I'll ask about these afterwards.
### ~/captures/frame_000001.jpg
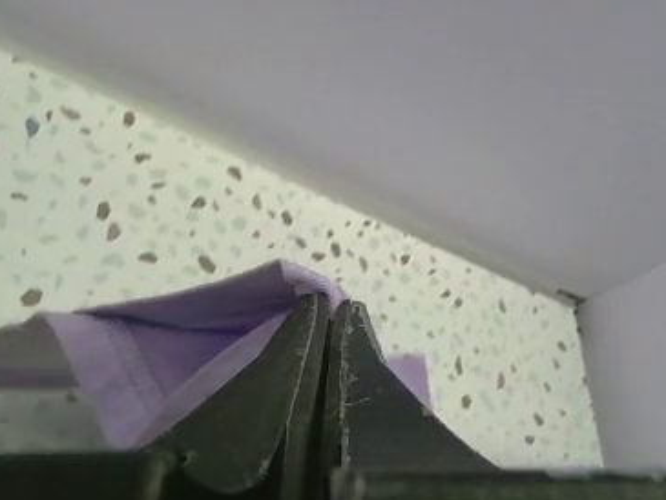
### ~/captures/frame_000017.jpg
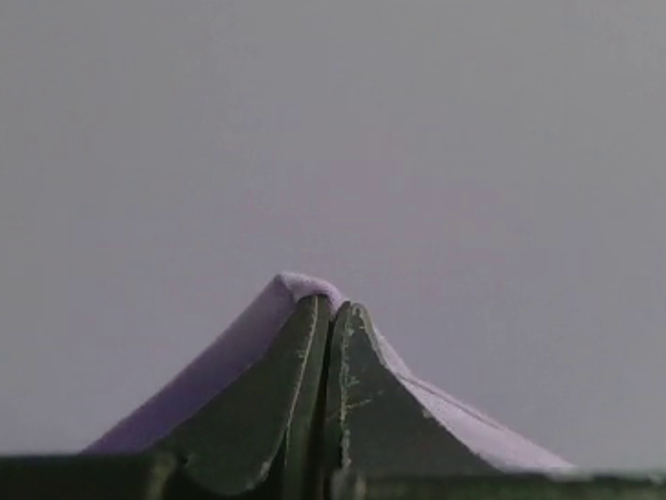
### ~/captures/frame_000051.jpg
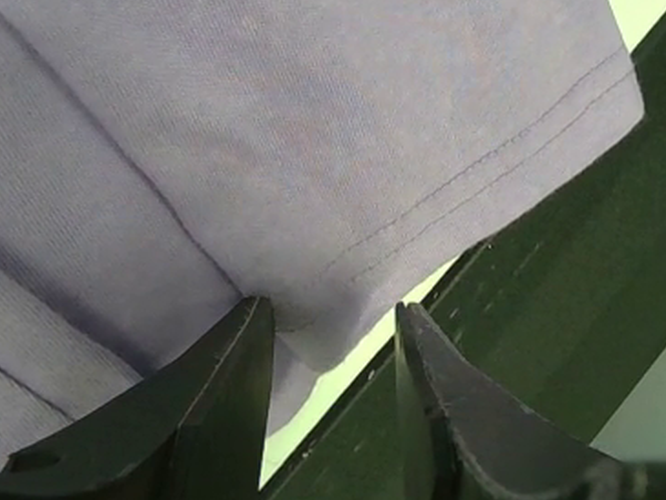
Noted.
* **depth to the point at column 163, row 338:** 15.1 cm
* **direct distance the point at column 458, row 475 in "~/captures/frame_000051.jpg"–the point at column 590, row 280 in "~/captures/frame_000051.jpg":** 16.8 cm
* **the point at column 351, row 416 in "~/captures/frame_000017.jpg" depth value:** 8.7 cm
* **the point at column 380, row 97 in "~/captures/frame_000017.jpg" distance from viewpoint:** 33.1 cm
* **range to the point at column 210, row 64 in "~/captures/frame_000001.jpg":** 74.7 cm
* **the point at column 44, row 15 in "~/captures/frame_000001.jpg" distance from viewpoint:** 69.7 cm
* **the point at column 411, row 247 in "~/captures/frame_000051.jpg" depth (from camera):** 16.2 cm
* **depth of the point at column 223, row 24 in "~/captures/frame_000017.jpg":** 28.6 cm
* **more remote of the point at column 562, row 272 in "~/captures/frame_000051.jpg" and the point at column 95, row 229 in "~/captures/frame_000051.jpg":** the point at column 562, row 272 in "~/captures/frame_000051.jpg"
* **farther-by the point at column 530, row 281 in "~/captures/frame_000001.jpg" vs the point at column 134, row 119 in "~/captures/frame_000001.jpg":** 30.8 cm
